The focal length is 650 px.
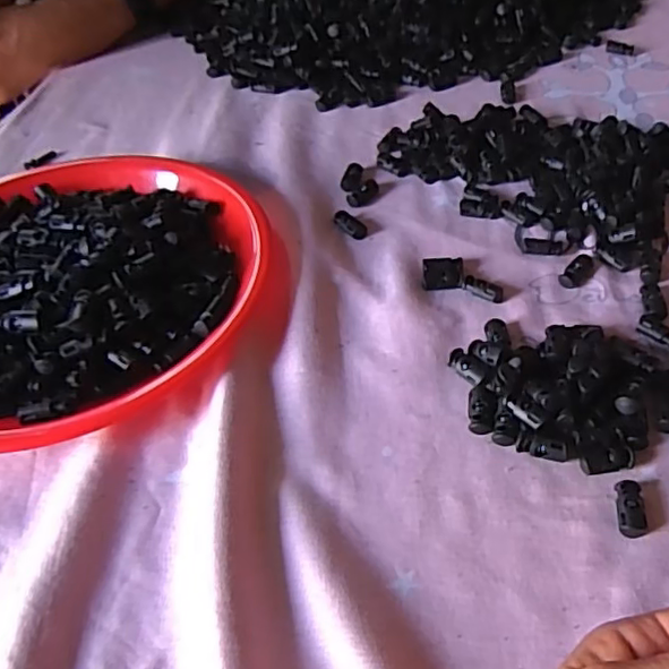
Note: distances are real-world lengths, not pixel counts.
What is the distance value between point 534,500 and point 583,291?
0.518 feet

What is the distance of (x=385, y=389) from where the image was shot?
38.6 centimetres

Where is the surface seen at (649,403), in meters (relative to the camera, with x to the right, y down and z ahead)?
(0.176, 0.039, 0.345)

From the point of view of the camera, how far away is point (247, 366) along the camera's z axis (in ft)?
1.29

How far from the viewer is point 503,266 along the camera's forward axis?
44.0cm

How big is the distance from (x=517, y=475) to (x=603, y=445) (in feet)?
0.16

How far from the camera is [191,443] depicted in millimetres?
378

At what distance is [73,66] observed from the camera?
2.215 feet

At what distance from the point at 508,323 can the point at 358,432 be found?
12.0 cm

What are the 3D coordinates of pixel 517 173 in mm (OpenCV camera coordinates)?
(145, -126, 500)

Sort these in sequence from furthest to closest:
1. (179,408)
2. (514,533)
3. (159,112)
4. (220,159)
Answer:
(159,112) > (220,159) > (179,408) > (514,533)

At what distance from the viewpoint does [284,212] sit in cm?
48.2

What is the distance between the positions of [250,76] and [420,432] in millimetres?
409

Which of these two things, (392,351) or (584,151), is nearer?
(392,351)

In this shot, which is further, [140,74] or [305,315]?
[140,74]

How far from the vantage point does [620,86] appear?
57.8 centimetres

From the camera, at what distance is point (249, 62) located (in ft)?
2.06

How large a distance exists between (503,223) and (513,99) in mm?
173

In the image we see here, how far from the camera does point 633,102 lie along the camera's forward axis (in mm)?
556

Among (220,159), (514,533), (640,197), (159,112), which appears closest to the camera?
(514,533)

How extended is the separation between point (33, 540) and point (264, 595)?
0.397 ft

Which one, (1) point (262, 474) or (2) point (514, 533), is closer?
(2) point (514, 533)

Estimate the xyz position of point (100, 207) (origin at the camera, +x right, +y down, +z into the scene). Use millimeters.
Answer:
(-160, -89, 488)
